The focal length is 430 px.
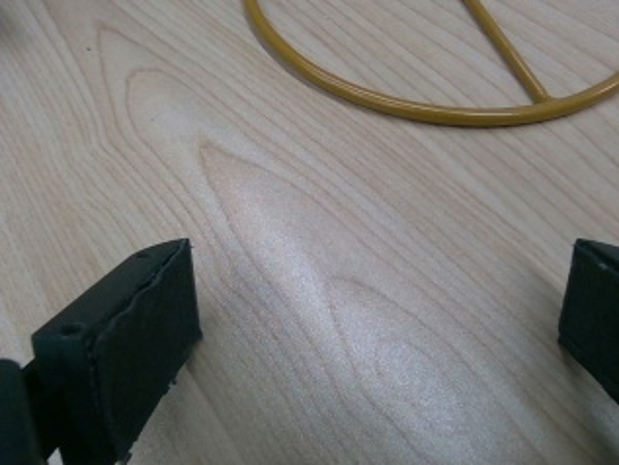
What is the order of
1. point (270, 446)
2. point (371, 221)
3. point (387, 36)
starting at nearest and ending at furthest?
1. point (270, 446)
2. point (371, 221)
3. point (387, 36)

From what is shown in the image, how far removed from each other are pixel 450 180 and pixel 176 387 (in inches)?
3.38

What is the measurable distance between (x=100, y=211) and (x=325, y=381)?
0.245 feet

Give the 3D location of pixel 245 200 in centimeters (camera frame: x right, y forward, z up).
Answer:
(-1.7, 11.6, 0.9)

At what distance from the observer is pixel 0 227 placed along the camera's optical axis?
0.386 feet

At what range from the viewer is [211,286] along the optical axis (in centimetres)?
10.5

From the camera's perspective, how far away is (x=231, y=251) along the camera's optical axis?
0.359 ft

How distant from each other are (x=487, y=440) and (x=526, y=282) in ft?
0.12

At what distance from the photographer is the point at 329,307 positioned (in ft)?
0.33

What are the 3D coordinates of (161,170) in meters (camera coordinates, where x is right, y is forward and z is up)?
(-0.041, 0.123, 0.017)

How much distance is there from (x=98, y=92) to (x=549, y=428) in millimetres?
155

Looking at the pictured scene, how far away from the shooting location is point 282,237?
0.362 feet

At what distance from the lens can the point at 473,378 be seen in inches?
3.57

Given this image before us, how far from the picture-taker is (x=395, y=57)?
139 mm

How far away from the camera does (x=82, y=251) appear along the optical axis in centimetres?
11.2

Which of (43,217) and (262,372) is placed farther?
(43,217)

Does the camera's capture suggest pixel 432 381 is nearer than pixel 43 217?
Yes

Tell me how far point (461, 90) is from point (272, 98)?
2.35 inches

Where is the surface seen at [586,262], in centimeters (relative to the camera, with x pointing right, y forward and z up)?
(5.2, 7.6, -0.6)

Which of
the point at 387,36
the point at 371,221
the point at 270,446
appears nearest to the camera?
the point at 270,446

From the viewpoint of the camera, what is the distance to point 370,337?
3.81 inches

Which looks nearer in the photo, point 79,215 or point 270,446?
point 270,446

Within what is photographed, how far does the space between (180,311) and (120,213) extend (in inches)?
1.86
